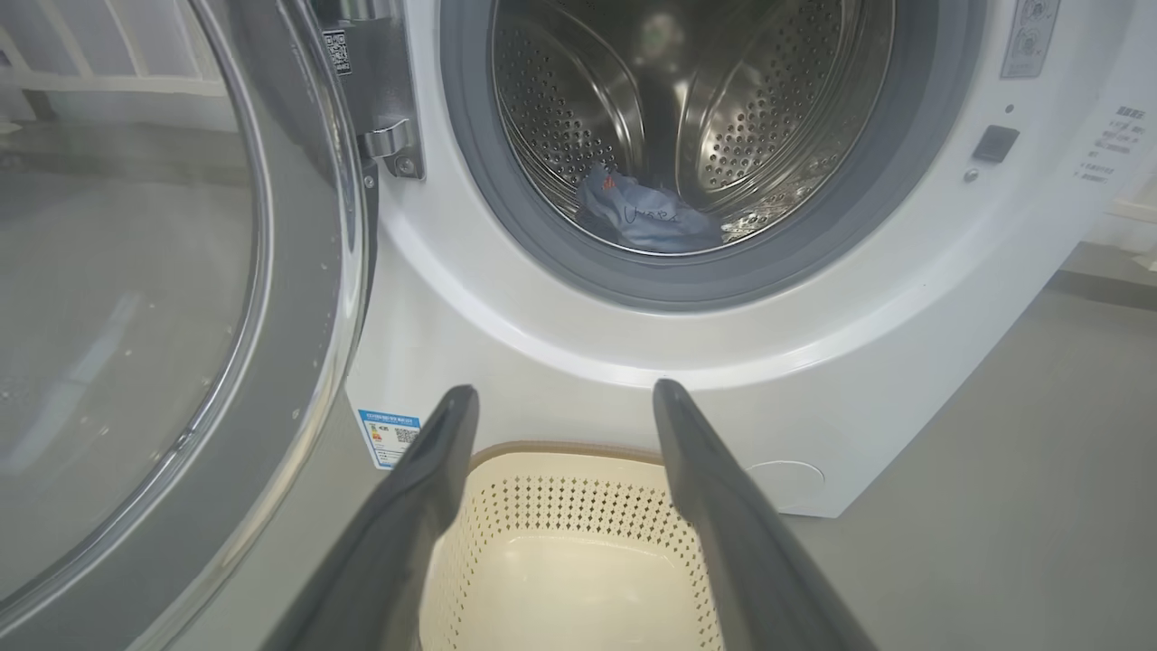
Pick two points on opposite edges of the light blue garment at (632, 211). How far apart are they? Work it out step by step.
Actual size ≈ 14.9 cm
Edges: (578, 191), (717, 244)
Size in pixels = √((717 - 578)² + (244 - 191)²) = 149 px
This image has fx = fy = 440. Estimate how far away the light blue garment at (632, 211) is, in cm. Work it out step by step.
Depth = focal length × actual size / size in pixels = 440 × 14.9 / 149 = 44.0 cm
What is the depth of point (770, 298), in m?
0.36
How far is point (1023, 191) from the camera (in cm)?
28.5
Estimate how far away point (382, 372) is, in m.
0.41
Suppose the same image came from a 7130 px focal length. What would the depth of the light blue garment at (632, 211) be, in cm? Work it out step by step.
Depth = focal length × actual size / size in pixels = 7130 × 14.9 / 149 = 713.0 cm
